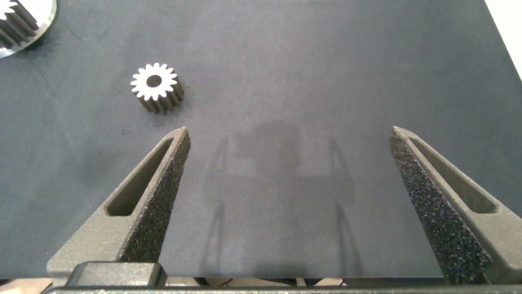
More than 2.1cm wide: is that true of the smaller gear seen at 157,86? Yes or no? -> Yes.
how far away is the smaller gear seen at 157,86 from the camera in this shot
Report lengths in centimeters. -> 25.0
